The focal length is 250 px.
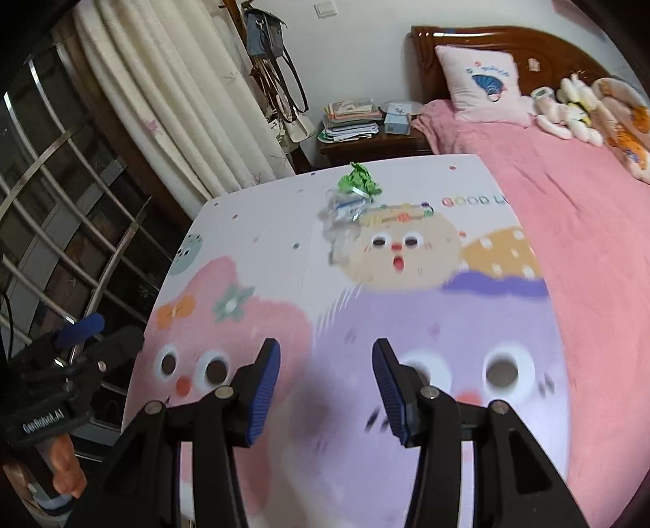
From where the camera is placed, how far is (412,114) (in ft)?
2.765

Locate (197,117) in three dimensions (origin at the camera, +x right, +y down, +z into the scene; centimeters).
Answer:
(-33.7, -42.2, 48.8)

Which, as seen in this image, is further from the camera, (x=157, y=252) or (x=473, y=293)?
(x=157, y=252)

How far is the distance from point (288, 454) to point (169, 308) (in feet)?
1.113

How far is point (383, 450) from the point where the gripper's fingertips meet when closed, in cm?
15.6

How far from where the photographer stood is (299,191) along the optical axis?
0.470 m

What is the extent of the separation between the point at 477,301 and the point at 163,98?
739mm

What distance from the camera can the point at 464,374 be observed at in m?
0.212

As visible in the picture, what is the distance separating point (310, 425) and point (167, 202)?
776 mm

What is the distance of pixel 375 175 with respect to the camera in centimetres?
43.2

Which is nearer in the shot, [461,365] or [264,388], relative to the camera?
[264,388]

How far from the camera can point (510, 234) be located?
0.917 ft

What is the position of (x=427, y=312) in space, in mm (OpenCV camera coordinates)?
(114, 39, 263)

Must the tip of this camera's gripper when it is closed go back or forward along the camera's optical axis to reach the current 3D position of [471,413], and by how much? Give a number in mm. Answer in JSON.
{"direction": "back", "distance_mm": 63}

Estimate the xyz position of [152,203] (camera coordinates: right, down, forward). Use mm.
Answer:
(-564, -244, 644)

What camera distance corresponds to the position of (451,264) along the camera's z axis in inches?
11.27

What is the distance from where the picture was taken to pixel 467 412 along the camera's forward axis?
6.7 cm

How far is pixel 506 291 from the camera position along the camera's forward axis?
0.241m

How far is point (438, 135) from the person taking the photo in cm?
76.4

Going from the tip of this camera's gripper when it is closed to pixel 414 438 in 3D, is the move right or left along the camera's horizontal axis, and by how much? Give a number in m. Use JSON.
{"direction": "right", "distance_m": 0.026}

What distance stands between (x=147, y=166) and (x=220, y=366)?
25.61 inches

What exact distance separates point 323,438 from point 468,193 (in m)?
0.406

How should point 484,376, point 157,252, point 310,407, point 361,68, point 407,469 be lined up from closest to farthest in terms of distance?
point 407,469
point 484,376
point 310,407
point 157,252
point 361,68

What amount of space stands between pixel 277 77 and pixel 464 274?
993 millimetres

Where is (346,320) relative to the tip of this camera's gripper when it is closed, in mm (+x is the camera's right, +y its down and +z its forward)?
(23, 13, 160)

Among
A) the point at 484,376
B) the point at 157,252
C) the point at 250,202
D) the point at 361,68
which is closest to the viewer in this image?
the point at 484,376

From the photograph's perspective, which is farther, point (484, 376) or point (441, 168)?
point (441, 168)
